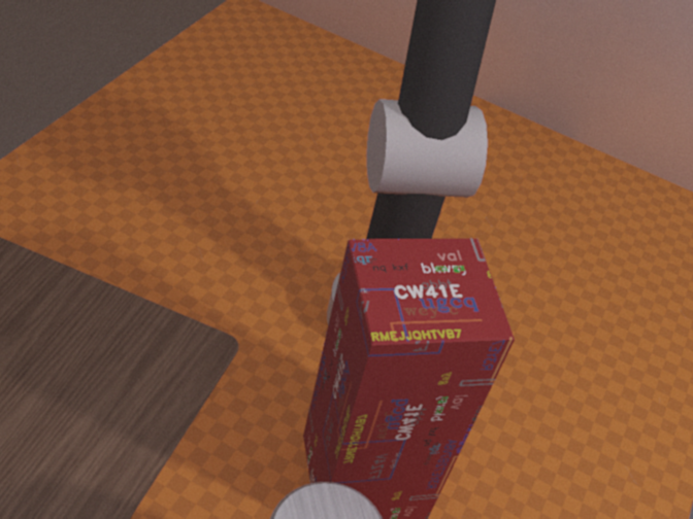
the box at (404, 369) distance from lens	42cm
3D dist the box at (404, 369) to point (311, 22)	60cm
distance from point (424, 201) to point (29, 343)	29cm
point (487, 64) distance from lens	85cm
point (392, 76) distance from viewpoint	88cm
